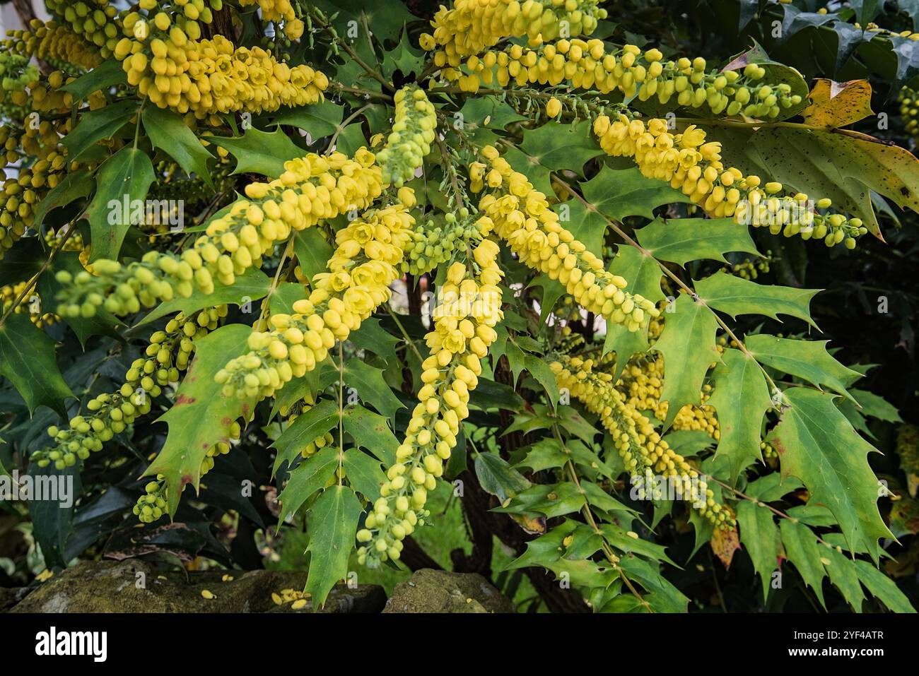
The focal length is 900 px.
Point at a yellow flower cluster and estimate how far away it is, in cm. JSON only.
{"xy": [622, 77], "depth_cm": 47.0}
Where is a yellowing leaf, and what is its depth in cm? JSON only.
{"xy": [838, 103], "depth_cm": 52.0}
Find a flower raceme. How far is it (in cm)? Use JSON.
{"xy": [232, 236], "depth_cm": 38.5}
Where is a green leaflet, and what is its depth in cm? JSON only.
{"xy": [201, 412], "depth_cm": 42.4}
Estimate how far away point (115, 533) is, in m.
0.690
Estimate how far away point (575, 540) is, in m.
0.560
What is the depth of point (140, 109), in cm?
47.1
